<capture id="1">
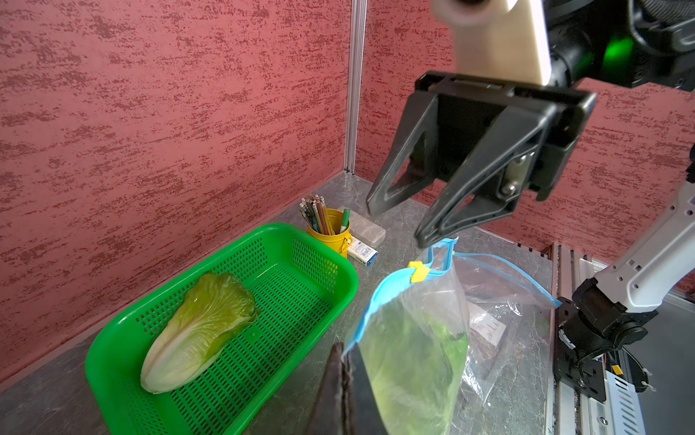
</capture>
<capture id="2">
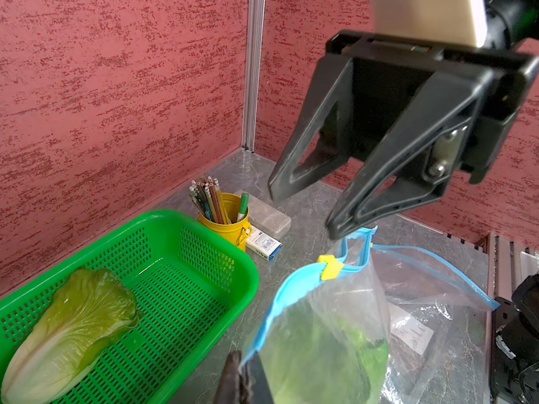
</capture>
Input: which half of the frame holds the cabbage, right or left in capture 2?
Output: Left
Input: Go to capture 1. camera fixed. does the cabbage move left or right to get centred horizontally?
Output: Right
